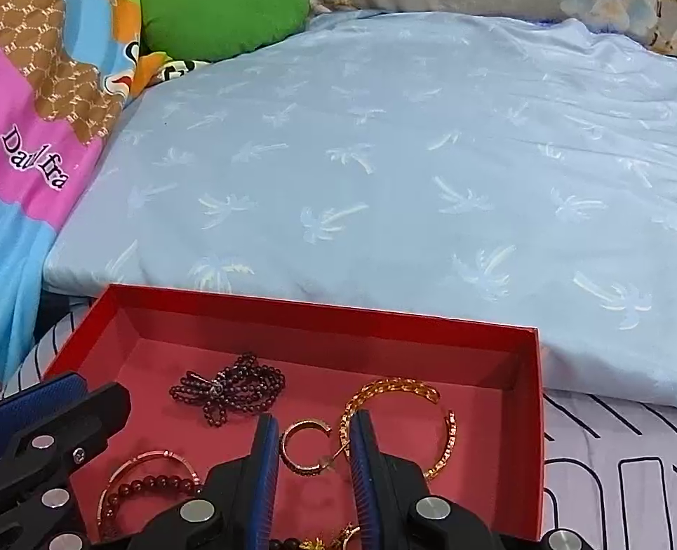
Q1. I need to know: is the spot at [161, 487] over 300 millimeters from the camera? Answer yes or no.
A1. no

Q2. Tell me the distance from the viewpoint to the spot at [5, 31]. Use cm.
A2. approx. 33.2 centimeters

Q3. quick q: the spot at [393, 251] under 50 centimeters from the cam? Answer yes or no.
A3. yes

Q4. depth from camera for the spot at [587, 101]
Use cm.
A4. approx. 43.4 centimeters

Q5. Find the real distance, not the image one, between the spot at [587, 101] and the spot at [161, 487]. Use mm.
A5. approx. 563 millimeters

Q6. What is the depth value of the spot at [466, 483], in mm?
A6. approx. 176 millimeters

